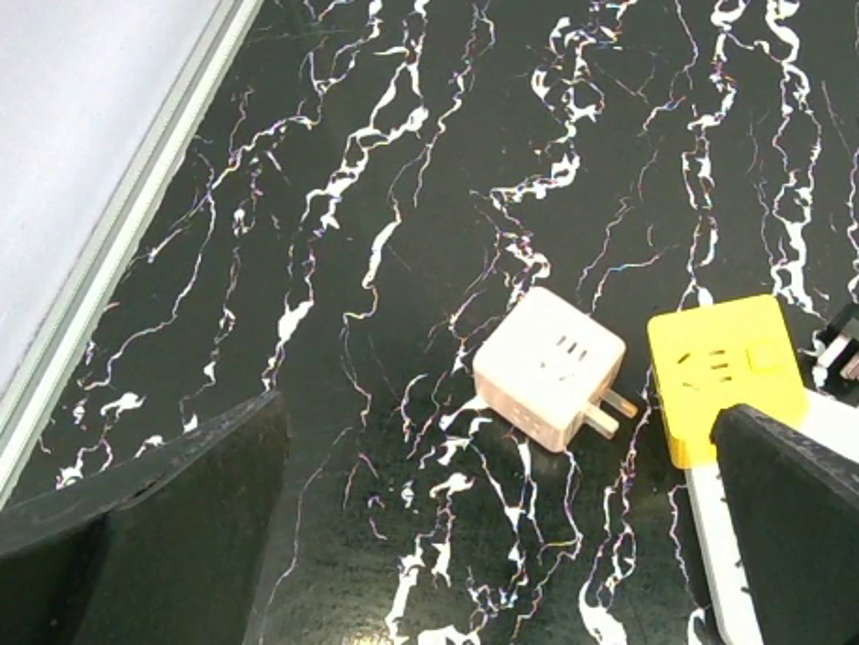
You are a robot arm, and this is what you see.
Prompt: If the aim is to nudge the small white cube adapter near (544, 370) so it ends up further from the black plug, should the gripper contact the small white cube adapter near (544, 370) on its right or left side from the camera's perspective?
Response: right

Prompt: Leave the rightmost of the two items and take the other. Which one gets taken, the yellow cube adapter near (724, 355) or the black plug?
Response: the yellow cube adapter

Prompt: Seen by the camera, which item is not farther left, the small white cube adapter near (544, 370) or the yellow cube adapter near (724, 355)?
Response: the yellow cube adapter

